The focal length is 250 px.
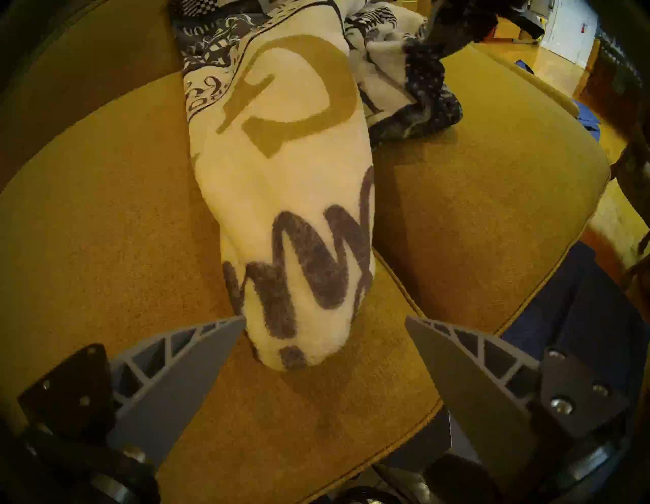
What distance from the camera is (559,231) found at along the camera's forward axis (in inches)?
10.16

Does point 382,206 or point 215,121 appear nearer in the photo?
point 215,121

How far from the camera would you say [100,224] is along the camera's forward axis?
0.222 meters

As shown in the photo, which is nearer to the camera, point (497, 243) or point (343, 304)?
point (343, 304)

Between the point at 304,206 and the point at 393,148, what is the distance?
193mm

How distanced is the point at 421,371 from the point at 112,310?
0.265 meters

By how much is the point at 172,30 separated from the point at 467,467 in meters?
1.066

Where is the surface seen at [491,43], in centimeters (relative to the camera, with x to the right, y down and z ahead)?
(205.5, -259.0, 238.2)

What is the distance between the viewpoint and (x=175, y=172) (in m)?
0.259

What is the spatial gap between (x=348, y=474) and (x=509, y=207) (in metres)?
0.304

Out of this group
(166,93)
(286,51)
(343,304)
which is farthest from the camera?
(166,93)

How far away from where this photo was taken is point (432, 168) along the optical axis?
270 mm

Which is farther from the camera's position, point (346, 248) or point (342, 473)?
point (342, 473)

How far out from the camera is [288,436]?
0.534 ft

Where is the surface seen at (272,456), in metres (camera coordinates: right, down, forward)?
(-0.037, 0.144, 0.156)

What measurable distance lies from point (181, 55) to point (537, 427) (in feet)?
2.305

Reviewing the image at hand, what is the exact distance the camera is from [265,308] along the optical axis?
0.133 meters

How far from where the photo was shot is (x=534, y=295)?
0.271 m

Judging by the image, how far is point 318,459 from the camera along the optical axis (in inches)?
6.40

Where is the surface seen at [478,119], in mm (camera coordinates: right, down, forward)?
(211, -184, 306)

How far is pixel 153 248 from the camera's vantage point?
0.210 m

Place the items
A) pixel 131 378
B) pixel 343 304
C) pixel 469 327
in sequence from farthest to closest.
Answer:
pixel 469 327, pixel 343 304, pixel 131 378

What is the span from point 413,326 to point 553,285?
3.901 feet
